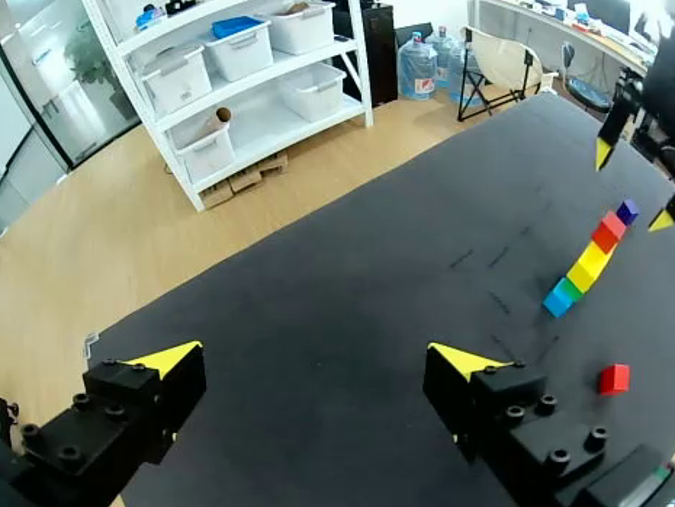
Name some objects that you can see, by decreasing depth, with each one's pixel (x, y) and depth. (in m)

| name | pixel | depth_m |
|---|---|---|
| white metal shelf | [257, 134] | 1.620 |
| white storage bin | [314, 92] | 1.472 |
| white storage bin | [203, 157] | 1.416 |
| white metal shelf | [283, 64] | 1.266 |
| white storage bin | [309, 29] | 1.210 |
| beige chair | [507, 63] | 1.149 |
| white storage bin | [244, 53] | 1.143 |
| white storage bin | [176, 77] | 1.066 |
| blue cube | [558, 301] | 0.267 |

